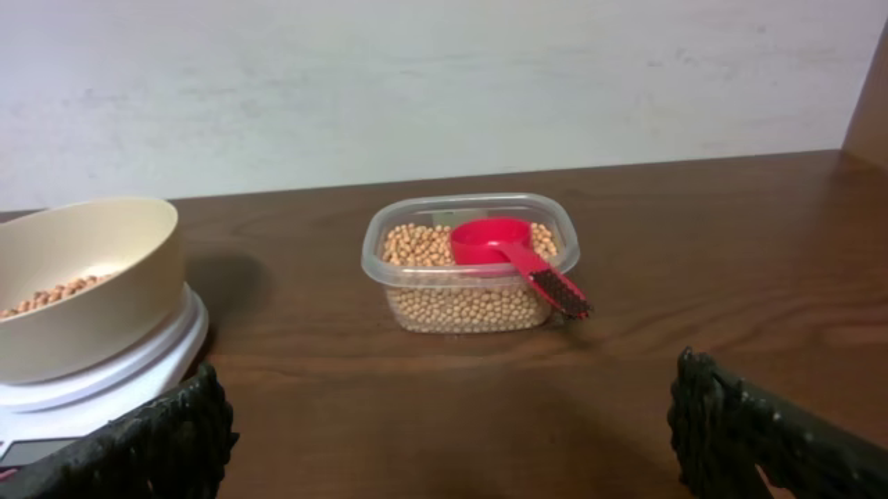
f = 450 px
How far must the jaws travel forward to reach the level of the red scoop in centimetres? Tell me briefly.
Close to 22.1 cm.
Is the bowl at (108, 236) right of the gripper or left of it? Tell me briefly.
Confirmed: left.
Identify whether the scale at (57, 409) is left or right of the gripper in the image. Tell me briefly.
left
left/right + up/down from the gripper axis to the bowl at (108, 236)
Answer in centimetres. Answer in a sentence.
Move the gripper 27.9 cm to the left and 7.6 cm down.
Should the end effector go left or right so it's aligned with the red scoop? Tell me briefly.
Should be right.
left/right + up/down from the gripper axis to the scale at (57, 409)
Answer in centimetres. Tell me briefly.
You'd move 24.5 cm to the left and 14.2 cm down.
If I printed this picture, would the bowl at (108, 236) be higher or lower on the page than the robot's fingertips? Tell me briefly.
The bowl at (108, 236) is higher in the picture.
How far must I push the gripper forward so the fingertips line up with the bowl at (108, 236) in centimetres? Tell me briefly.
About 27.0 cm along the axis.
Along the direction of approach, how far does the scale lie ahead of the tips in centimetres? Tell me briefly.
About 14.3 cm.
